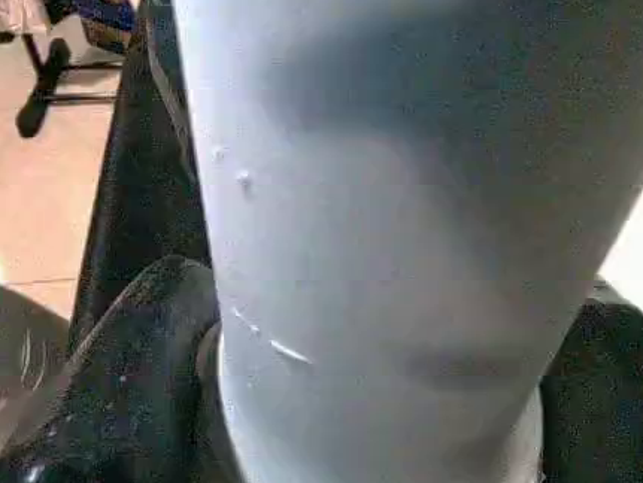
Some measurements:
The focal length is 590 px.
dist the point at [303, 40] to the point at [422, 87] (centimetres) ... 1.0
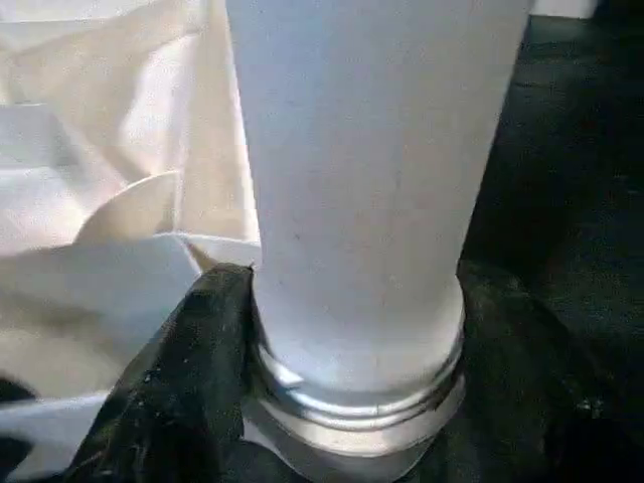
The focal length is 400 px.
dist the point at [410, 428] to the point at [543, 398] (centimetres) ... 2.7
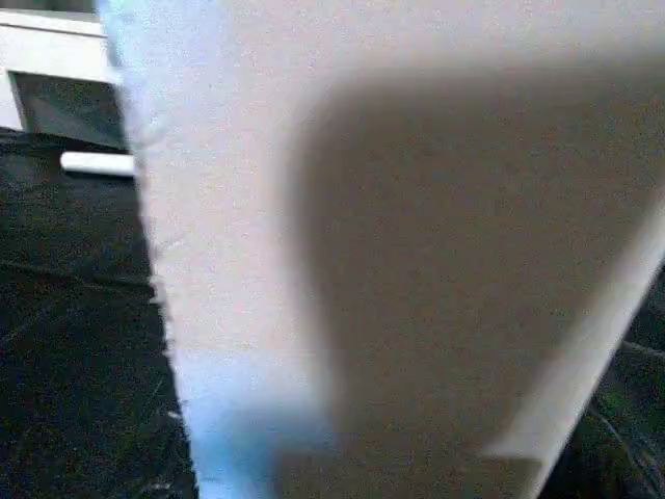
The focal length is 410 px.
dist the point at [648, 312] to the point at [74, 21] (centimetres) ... 88.0
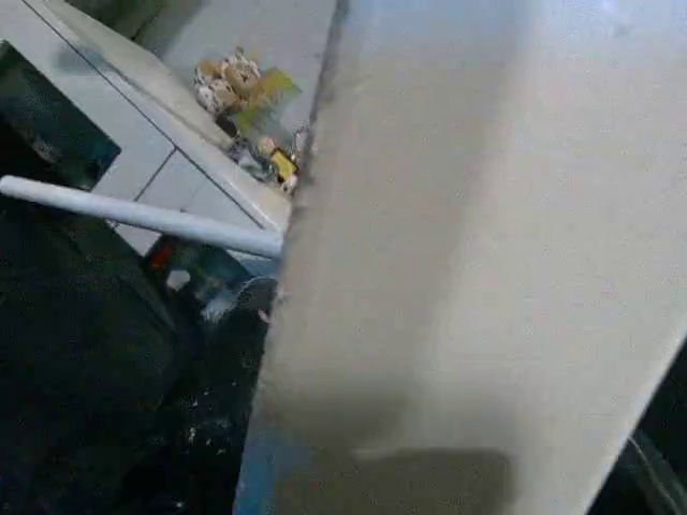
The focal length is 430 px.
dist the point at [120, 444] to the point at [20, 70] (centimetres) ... 66.0
